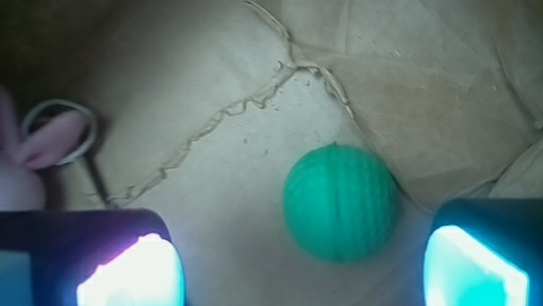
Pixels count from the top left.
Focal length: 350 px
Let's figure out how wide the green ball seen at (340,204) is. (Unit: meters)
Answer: 0.043 m.
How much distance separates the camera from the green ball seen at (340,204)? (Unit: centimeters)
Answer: 12.4 cm.
